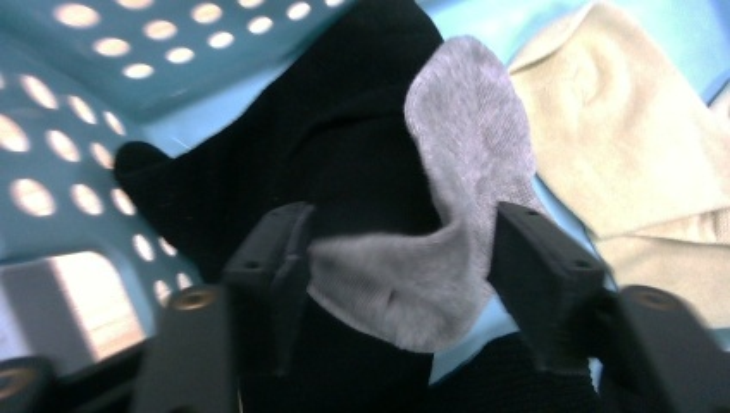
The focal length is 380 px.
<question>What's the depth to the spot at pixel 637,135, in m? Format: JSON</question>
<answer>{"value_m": 0.164}</answer>
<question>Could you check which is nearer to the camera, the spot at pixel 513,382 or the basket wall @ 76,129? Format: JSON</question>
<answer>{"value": "basket wall @ 76,129"}</answer>
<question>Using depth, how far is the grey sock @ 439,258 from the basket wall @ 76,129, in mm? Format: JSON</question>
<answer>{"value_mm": 104}</answer>
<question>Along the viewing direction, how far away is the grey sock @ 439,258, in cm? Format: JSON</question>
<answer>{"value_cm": 8.5}</answer>
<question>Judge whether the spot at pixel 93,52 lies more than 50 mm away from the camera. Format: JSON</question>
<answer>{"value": true}</answer>
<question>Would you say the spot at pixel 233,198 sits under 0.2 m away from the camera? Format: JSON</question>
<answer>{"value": true}</answer>
